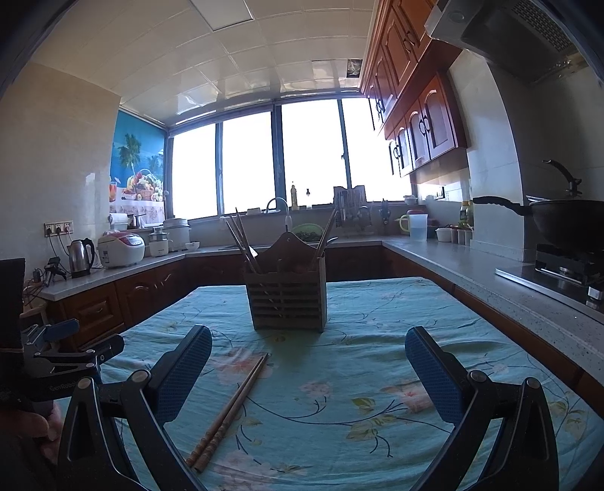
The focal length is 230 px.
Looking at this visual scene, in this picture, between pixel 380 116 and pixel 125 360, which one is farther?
pixel 380 116

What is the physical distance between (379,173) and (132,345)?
8.166 feet

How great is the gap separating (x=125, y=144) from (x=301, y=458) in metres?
2.413

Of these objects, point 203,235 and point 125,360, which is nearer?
point 125,360

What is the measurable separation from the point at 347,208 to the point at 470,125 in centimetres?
143.0

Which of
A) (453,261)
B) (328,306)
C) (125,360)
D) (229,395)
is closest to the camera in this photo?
(229,395)

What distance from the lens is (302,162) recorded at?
2.296 m

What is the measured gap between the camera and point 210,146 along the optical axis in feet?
7.367

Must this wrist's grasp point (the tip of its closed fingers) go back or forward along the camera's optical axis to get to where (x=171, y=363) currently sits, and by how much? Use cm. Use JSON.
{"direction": "back", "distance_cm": 6.5}

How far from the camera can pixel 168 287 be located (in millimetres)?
1304

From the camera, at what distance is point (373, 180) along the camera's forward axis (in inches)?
90.42

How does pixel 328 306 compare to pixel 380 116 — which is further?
pixel 380 116

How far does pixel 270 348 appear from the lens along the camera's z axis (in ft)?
1.117

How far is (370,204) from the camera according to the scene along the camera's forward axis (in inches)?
84.18

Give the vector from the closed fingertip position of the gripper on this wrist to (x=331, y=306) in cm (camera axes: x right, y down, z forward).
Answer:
(5.3, 6.8, 37.6)

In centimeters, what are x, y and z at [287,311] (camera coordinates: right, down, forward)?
(-3.2, 9.1, 39.5)

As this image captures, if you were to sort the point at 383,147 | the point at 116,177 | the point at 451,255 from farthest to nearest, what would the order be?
the point at 383,147 → the point at 116,177 → the point at 451,255

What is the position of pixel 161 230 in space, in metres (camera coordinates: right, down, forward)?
(-1.181, -0.228, 1.610)

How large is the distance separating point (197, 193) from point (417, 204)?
2.332 m

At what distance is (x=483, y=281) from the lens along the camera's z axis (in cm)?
38.1

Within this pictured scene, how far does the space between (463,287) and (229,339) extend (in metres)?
0.496

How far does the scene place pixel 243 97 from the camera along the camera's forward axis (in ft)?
6.398

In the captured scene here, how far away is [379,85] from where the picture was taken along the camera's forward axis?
1434 millimetres

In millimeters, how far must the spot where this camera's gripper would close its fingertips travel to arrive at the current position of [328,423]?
136

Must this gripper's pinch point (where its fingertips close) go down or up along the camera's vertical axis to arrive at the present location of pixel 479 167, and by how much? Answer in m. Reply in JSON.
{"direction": "up", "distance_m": 0.447}

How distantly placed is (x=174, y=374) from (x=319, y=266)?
32.7 cm

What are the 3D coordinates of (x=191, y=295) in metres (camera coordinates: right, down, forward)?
(-0.333, 0.106, 0.611)
